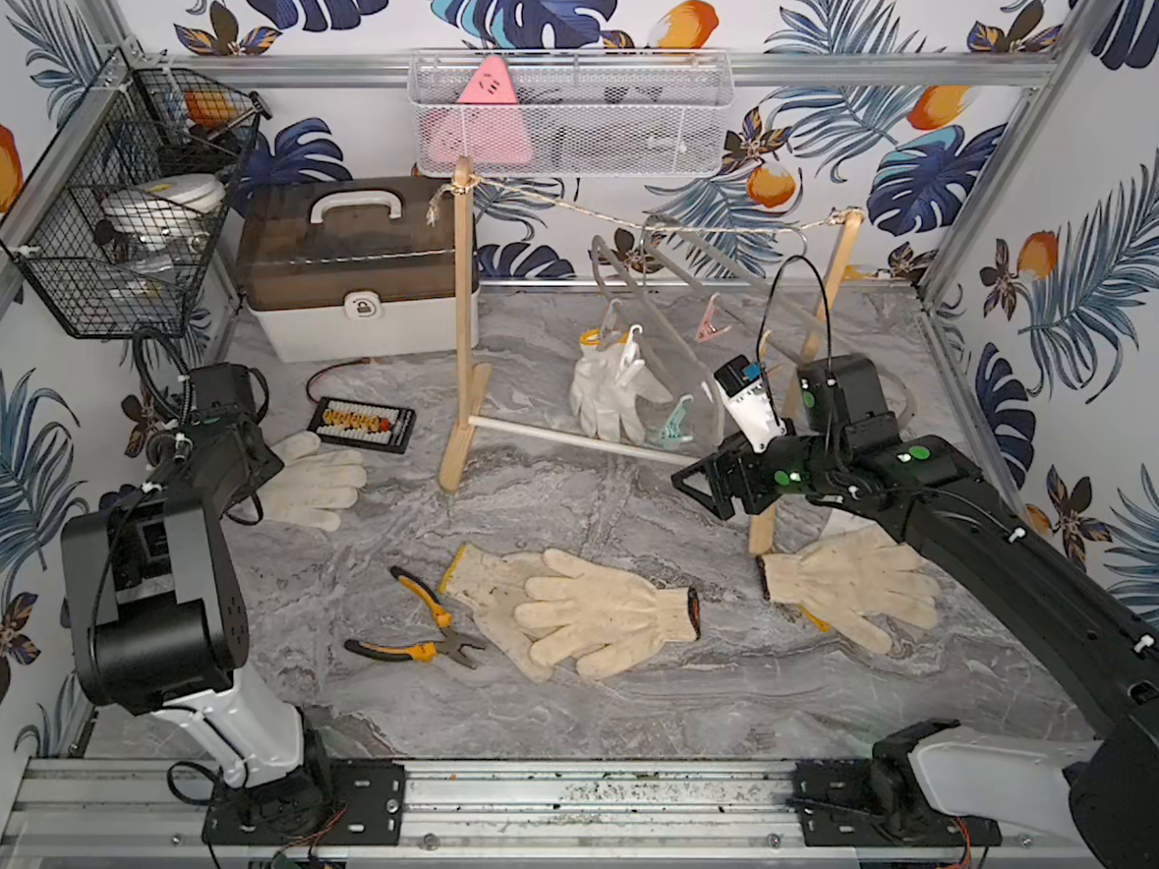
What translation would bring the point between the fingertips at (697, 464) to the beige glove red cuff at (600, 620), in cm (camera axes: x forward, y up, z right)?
5.9, -19.4, -10.4
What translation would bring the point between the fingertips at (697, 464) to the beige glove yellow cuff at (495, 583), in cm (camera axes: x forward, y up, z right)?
9.1, -15.9, -23.0
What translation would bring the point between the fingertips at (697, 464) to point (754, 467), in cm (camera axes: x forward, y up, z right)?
-9.9, 1.0, 3.5
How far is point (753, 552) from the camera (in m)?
0.934
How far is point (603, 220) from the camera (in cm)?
71.0
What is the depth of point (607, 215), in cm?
71.0
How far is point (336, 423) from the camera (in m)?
1.042
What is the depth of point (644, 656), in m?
0.852
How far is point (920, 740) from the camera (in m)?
0.661
